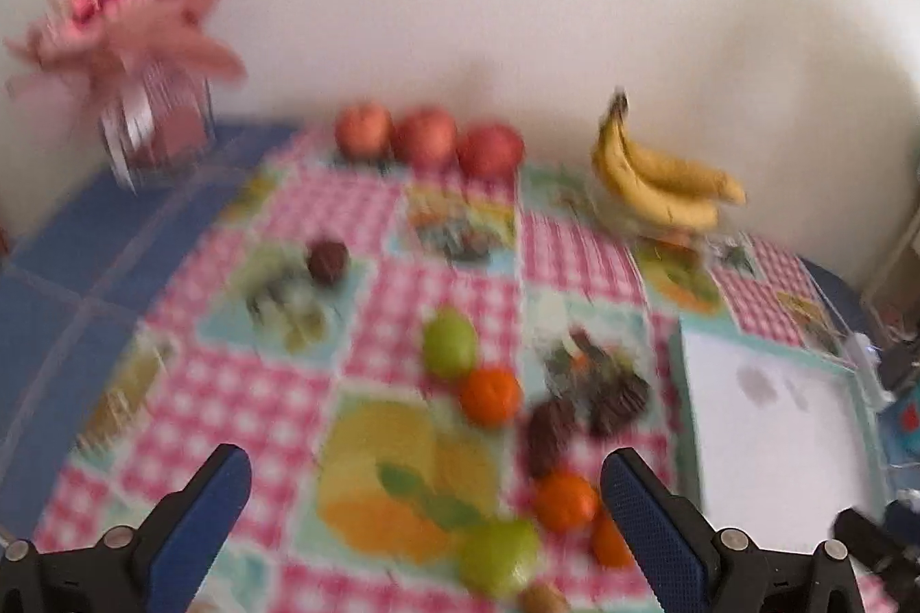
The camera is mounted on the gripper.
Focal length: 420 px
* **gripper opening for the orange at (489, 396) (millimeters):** 38
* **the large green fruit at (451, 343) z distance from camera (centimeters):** 26
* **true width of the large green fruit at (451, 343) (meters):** 0.03
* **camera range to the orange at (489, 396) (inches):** 9
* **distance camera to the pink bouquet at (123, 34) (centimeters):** 22
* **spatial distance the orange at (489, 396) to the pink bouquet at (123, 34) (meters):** 0.40
